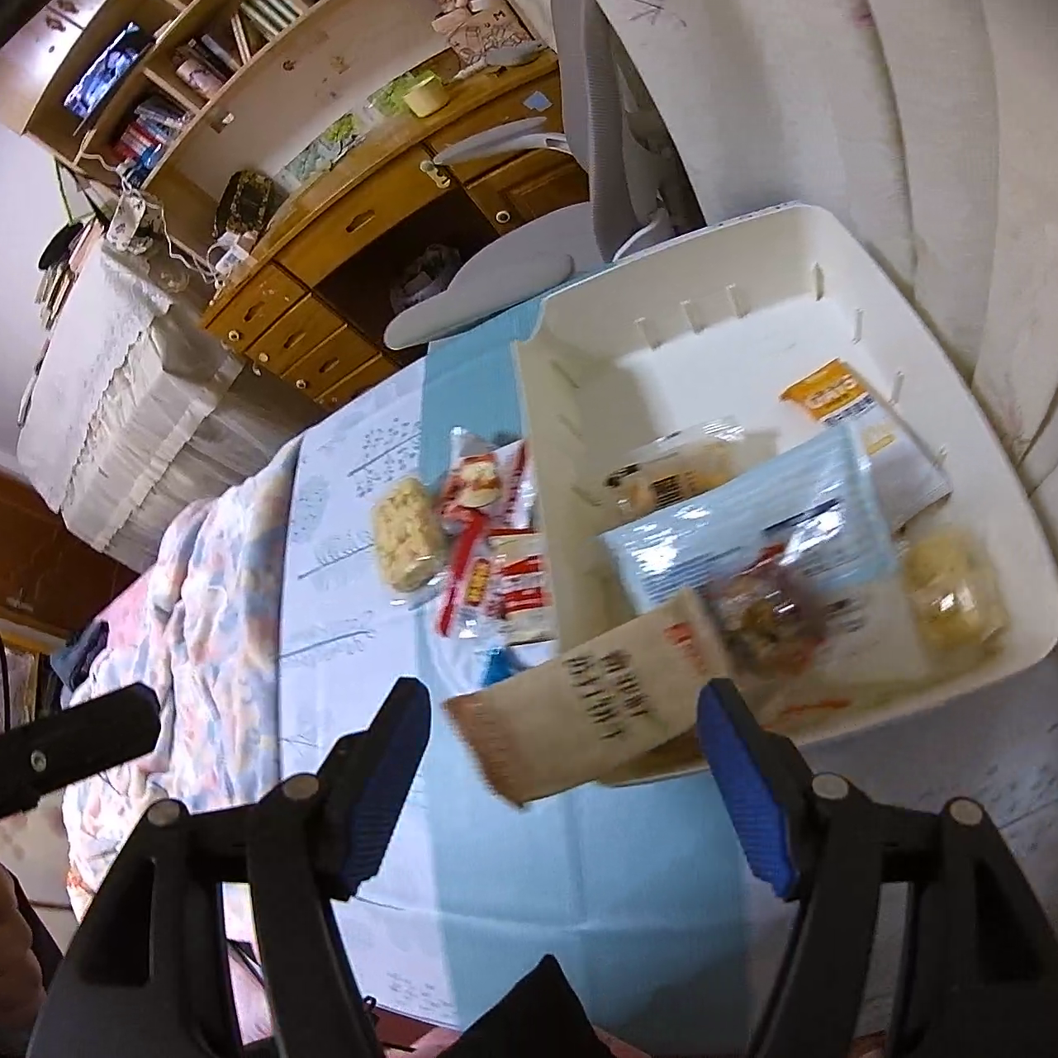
<question>Longest side of the brown packet @ (545, 732) — how long? Report lengths in centimetres. Answer in JSON.</question>
<answer>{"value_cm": 12.6}</answer>
<question>What's the camera's distance to the brown packet @ (545, 732)? Report lengths in centimetres. Answer in JSON.</question>
<answer>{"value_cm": 21.9}</answer>
